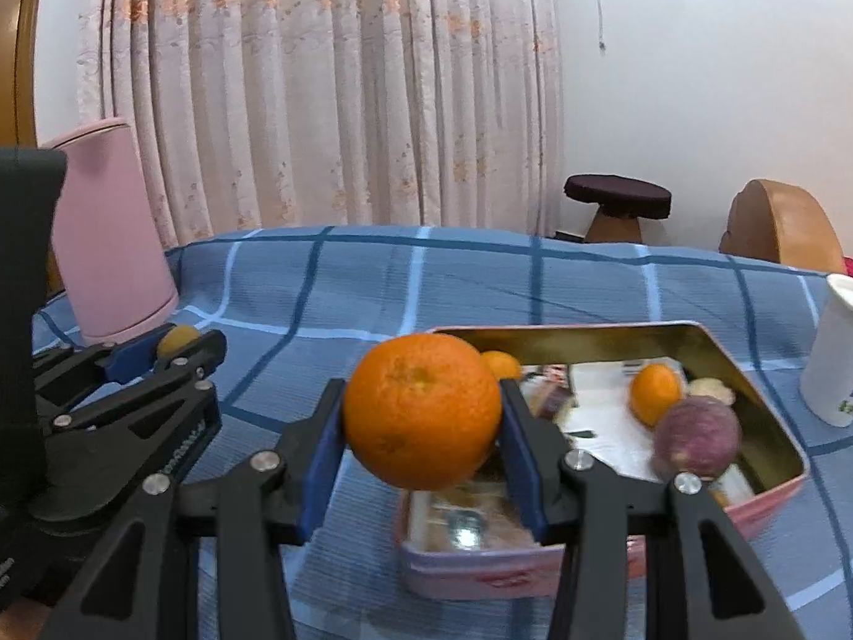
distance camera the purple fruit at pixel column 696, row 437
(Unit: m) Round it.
That's 0.14 m.
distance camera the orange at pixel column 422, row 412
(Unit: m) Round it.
That's 0.09 m.
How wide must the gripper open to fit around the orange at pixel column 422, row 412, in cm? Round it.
That'd be about 4 cm.
